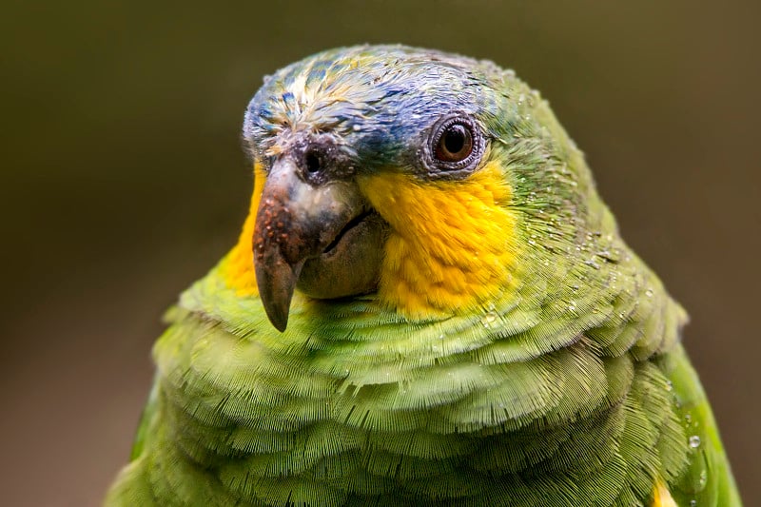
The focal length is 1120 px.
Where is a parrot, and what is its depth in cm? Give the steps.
Pixel: (423, 316)
Endpoints: (195, 282), (690, 363)
Apparent size = √((690 − 195)² + (363 − 282)²) = 502 px
True size ≈ 8.6 cm
Depth = focal length × true size / apparent size = 1120 × 8.6 / 502 = 19.2 cm
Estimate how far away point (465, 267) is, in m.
0.192
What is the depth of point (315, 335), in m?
0.194
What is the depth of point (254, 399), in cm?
19.1
